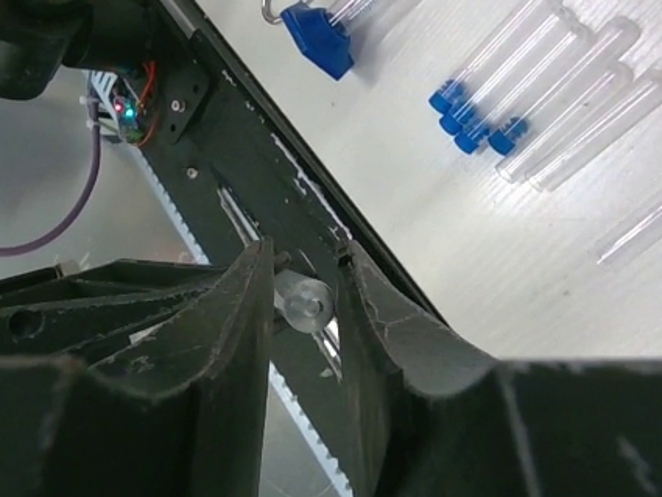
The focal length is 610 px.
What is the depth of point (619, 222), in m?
0.28
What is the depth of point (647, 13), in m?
0.27
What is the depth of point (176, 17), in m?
0.48
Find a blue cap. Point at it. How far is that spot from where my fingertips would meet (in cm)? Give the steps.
Where the fingertips would meet: pixel (303, 251), depth ~ 14.9 cm
Blue cap: pixel (323, 41), depth ~ 34.7 cm
Forward = object depth - fingertip depth = 34.7 - 14.9 = 19.8 cm
Right of the fingertips ~ 0.9 cm
Down from the fingertips ~ -9.7 cm
Total distance = sqrt(forward**2 + right**2 + down**2) = sqrt(19.8**2 + 0.9**2 + (-9.7)**2) = 22.1 cm
